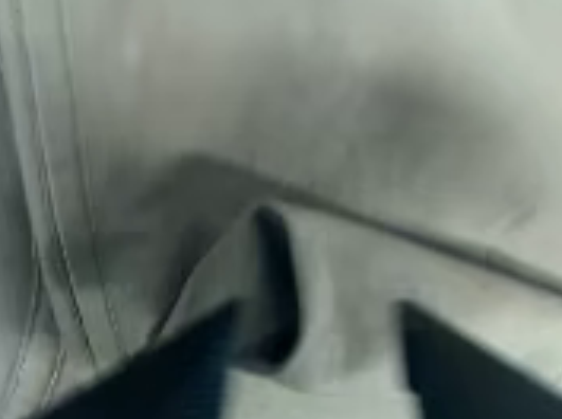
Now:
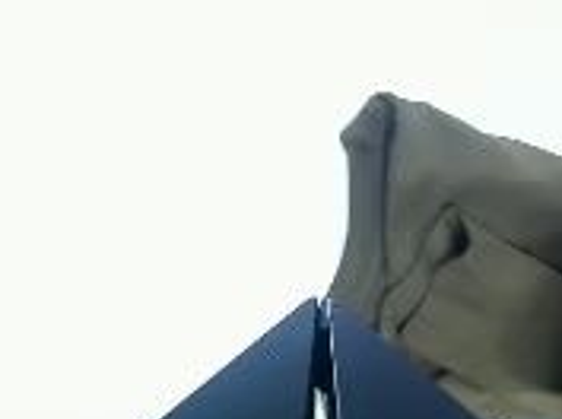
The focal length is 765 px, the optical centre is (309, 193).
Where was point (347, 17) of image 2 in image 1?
out of view
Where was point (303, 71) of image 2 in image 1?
out of view
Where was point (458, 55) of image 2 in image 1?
out of view
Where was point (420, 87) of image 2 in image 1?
out of view
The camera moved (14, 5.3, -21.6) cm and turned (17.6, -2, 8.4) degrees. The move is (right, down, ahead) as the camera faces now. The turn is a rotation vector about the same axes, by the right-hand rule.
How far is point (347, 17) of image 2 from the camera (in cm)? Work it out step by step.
In image 1: out of view, so can't triangulate
Depth ~ 46.2 cm
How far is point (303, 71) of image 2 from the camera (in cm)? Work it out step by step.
In image 1: out of view, so can't triangulate
Depth ~ 45.3 cm
